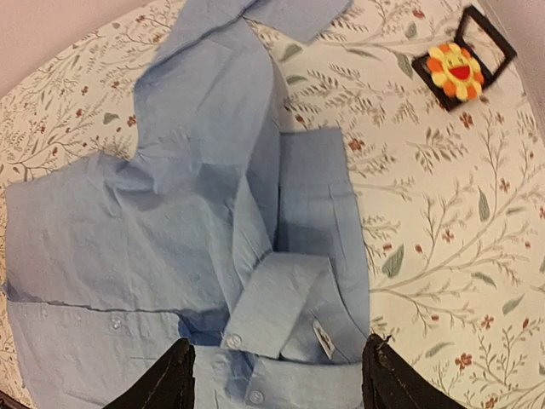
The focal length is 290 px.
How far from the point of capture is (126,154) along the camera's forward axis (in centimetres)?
33.1

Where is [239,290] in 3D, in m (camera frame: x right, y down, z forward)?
(-0.031, 0.080, 0.255)

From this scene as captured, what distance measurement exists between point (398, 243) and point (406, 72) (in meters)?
0.183

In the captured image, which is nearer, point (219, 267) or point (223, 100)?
point (219, 267)

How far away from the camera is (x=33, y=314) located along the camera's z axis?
340mm

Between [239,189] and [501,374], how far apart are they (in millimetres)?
342

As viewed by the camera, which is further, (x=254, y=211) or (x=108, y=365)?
(x=108, y=365)

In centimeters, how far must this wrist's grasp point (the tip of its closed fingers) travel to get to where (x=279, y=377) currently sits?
15.0

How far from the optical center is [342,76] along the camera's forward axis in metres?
0.285

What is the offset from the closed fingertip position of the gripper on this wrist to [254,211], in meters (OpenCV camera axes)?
(-0.019, -0.045, 0.160)

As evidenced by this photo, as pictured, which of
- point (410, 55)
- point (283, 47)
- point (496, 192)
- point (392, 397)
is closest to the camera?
point (392, 397)

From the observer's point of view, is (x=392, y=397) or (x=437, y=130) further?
(x=437, y=130)

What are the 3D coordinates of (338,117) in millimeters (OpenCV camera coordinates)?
(65, -87, 280)

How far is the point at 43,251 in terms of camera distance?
1.135 feet

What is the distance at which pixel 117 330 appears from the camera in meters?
0.300

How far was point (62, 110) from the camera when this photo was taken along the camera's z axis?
38.0cm

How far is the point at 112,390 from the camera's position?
293 millimetres

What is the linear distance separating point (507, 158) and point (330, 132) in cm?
19.6

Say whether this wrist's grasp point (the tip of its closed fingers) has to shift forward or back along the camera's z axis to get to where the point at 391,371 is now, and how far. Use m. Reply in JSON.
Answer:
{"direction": "back", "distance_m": 0.027}

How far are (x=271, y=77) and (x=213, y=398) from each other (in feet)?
1.171

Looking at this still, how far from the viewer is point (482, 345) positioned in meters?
0.217

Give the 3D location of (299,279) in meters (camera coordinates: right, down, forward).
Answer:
(0.020, 0.060, 0.225)

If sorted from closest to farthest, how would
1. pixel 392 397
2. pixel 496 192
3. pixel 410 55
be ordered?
pixel 392 397
pixel 496 192
pixel 410 55

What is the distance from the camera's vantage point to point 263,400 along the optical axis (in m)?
0.207

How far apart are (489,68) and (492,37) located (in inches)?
3.05

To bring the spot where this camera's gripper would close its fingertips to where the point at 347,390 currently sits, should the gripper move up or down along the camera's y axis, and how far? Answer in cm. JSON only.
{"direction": "down", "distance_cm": 10.7}
